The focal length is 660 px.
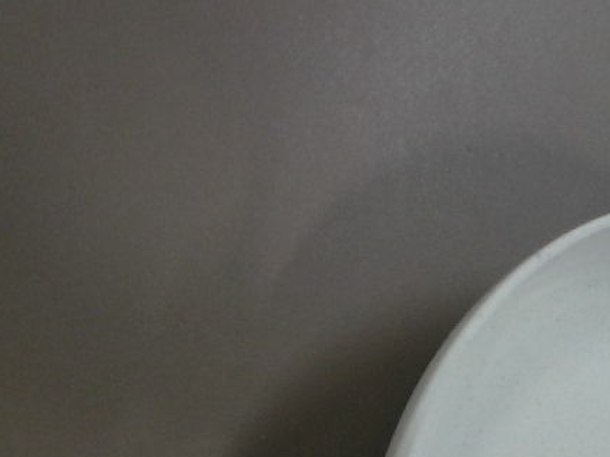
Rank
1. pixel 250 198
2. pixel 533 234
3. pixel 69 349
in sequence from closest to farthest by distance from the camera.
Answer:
pixel 69 349 → pixel 250 198 → pixel 533 234

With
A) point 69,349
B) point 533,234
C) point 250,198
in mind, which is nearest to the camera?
point 69,349

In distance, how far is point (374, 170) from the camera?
20.3cm

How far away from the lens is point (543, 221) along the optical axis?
22.3 centimetres

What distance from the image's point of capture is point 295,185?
193 mm

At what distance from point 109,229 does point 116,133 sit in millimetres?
26

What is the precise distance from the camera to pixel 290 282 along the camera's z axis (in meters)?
0.188

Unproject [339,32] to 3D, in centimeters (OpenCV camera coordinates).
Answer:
(1.1, -6.0, 20.7)

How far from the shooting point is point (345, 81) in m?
0.205

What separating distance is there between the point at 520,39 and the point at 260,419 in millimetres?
156

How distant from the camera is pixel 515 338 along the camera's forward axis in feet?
0.601

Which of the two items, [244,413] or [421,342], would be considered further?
[421,342]

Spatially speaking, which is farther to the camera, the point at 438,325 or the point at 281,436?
the point at 438,325

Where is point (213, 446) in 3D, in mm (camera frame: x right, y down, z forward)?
(-24, 58, 172)

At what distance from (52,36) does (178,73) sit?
33 millimetres

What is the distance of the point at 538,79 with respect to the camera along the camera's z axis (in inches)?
9.12

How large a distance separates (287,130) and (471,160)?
63mm

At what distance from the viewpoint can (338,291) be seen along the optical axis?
0.631 ft

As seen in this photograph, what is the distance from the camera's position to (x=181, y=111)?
18.5 centimetres

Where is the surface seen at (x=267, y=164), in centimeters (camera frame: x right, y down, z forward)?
(-1.1, -1.8, 19.1)

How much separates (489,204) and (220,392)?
0.347ft

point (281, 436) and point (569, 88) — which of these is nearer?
point (281, 436)

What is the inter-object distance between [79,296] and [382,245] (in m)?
0.088
